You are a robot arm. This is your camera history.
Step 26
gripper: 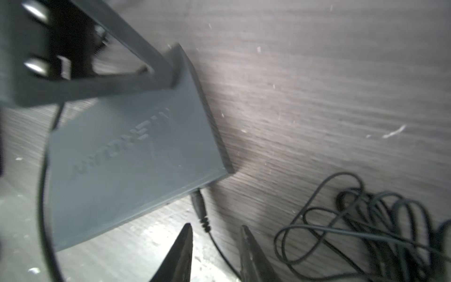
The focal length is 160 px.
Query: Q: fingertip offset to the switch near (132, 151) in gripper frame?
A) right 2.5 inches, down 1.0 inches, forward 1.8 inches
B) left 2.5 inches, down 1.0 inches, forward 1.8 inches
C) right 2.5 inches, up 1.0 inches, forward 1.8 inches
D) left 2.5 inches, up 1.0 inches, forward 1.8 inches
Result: D
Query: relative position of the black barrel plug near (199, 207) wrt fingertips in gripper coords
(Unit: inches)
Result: left 0.4 inches, up 0.0 inches, forward 0.7 inches
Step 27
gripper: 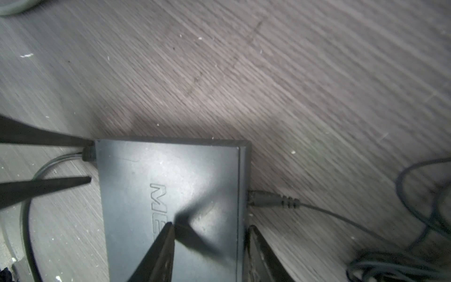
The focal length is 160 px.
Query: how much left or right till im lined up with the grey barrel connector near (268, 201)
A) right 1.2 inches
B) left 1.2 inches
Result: A
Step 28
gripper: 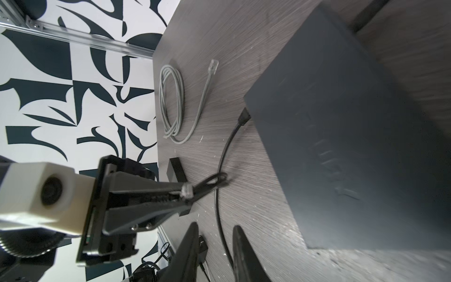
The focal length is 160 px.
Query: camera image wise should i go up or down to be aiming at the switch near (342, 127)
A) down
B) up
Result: B
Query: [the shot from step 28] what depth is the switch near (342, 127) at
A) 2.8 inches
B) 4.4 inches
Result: B
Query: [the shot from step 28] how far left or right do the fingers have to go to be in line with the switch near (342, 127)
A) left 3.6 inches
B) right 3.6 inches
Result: B
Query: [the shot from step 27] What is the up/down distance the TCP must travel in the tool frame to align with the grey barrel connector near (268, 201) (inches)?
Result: up 0.8 inches
